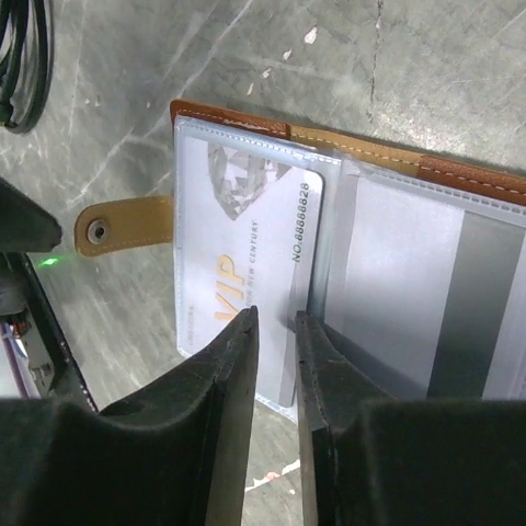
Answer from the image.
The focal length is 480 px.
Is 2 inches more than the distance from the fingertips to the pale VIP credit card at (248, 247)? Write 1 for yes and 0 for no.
1

